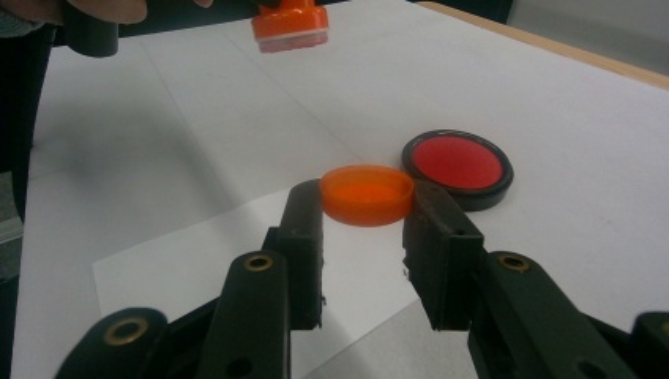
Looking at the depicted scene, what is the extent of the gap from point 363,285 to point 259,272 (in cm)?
10.8

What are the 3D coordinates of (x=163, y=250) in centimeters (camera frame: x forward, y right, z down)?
(18.0, -9.0, 3.2)

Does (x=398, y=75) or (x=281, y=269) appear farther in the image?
(x=398, y=75)

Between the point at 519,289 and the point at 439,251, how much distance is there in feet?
0.057

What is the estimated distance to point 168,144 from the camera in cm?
25.0

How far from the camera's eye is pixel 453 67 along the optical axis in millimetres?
350

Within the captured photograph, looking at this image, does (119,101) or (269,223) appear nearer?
(269,223)

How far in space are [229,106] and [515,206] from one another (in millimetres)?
229

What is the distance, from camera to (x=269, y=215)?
0.650 ft

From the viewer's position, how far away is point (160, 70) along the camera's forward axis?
34.0 cm

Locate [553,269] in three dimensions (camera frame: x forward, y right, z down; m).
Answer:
(0.171, 0.110, 0.040)

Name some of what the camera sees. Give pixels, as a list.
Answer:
- orange round cap [366,193]

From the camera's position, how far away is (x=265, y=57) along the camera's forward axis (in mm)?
364

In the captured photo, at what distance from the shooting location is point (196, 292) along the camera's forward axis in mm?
162

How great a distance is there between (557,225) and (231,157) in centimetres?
20.8

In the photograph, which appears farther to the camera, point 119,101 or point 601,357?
point 119,101

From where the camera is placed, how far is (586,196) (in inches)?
8.27

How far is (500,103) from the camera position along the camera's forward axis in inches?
11.65
